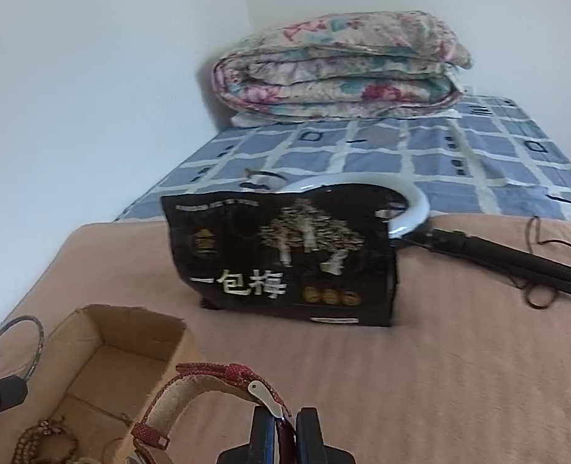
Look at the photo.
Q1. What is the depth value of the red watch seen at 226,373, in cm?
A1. Roughly 12.1 cm.

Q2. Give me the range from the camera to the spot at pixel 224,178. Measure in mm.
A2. About 825 mm.

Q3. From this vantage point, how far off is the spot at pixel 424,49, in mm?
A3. About 889 mm.

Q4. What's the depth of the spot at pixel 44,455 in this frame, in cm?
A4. The spot at pixel 44,455 sits about 27.6 cm away.

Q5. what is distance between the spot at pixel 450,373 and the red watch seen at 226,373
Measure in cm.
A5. Best guess: 25.8 cm.

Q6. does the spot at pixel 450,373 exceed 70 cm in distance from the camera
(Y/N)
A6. N.

